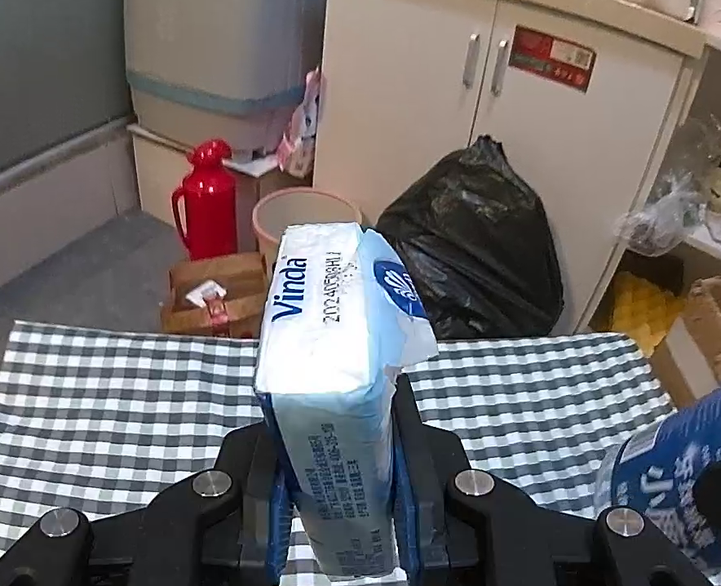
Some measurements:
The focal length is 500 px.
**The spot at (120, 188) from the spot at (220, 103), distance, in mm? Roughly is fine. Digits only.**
518

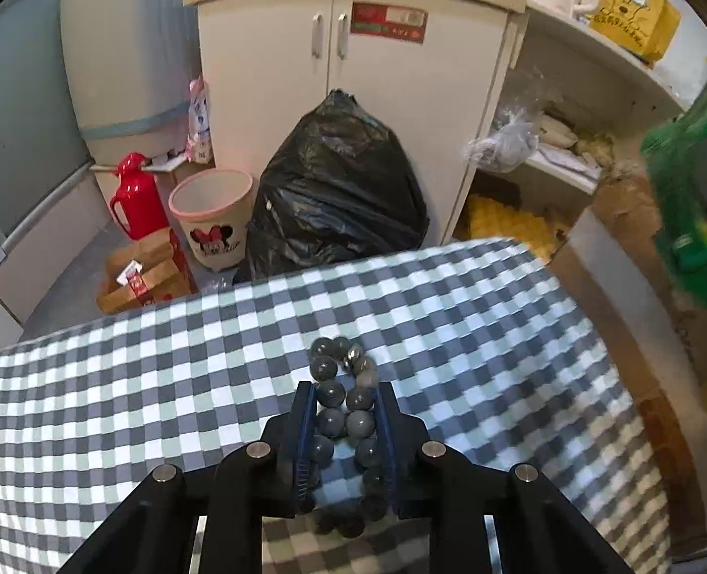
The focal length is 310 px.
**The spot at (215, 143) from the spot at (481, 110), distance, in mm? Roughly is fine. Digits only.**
688

